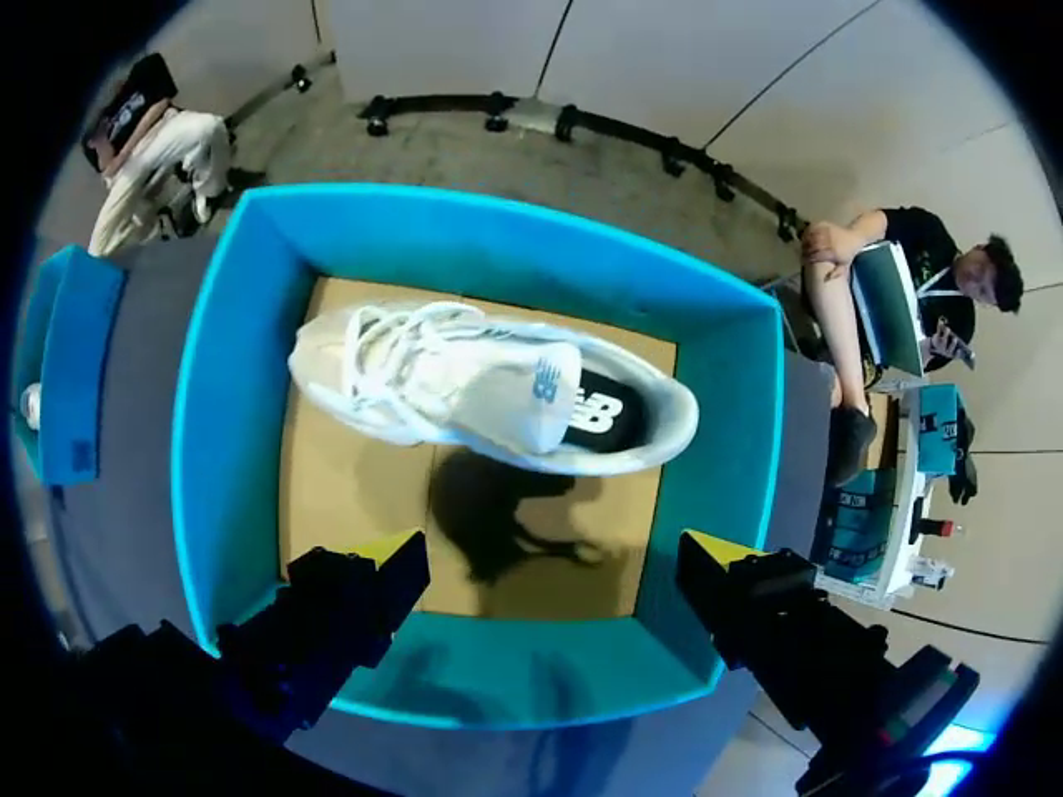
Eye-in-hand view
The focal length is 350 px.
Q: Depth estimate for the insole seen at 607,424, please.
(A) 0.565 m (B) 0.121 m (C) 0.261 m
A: (C)
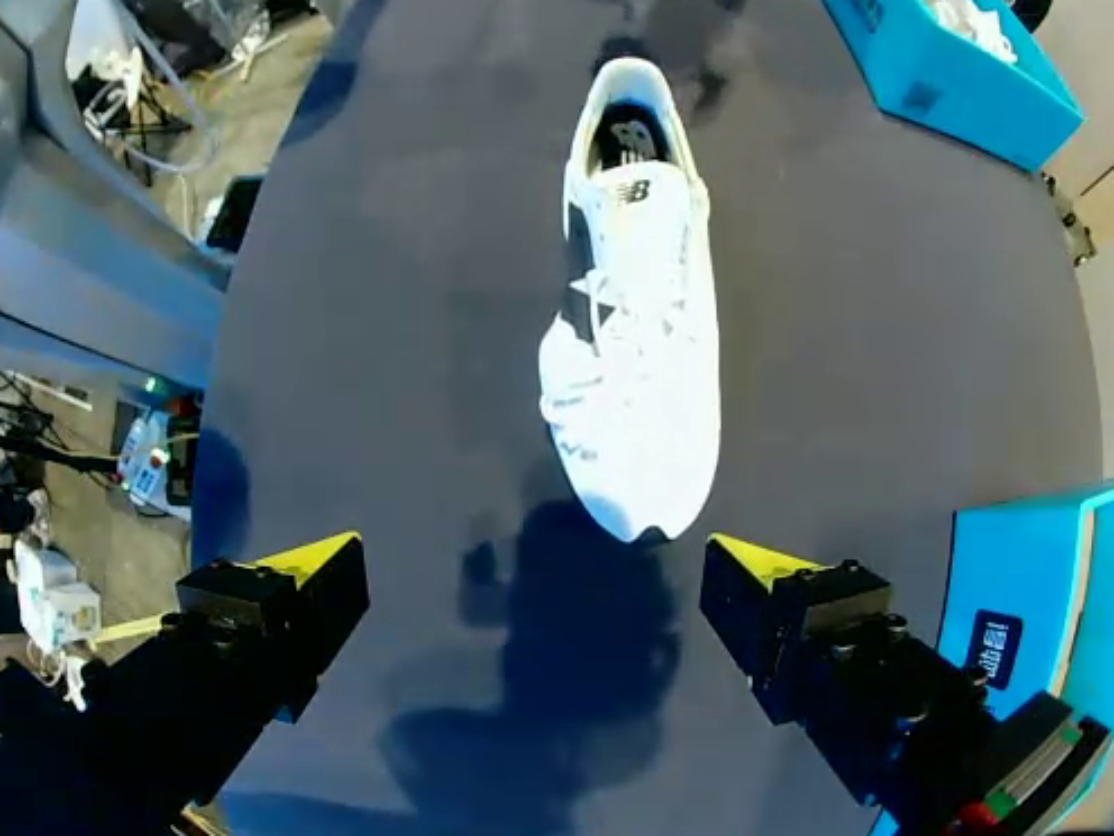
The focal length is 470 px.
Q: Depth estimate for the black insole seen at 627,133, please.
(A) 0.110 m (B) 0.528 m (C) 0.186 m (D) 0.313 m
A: (D)
